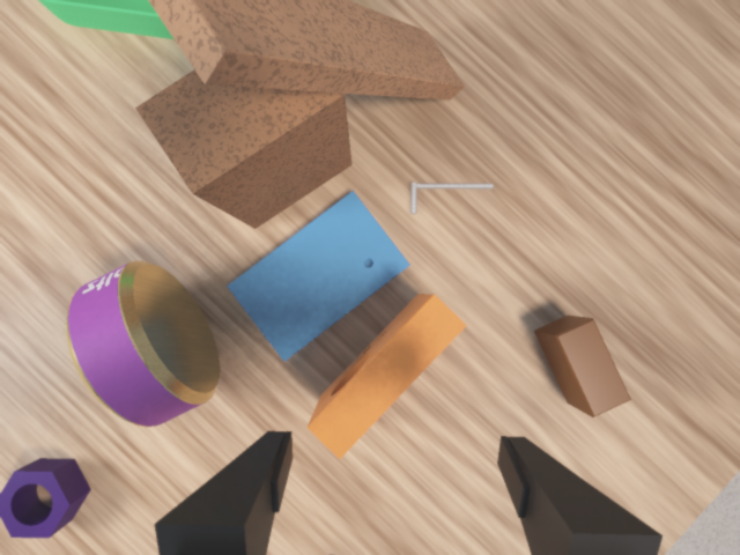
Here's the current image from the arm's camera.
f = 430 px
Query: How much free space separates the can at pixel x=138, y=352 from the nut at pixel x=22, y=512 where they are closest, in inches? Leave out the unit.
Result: 3
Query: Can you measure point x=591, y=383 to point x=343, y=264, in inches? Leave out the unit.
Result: 6
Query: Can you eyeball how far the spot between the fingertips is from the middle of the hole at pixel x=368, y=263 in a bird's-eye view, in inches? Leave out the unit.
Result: 3
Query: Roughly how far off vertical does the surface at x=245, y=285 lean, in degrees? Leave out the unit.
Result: 90
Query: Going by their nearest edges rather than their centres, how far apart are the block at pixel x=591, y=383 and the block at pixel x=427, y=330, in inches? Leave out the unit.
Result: 2
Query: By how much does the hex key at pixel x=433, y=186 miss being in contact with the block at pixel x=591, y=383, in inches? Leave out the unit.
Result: 4
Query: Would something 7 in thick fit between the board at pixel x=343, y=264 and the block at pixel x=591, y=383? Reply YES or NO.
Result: NO
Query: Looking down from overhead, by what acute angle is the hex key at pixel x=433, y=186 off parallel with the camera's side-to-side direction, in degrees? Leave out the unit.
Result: 0
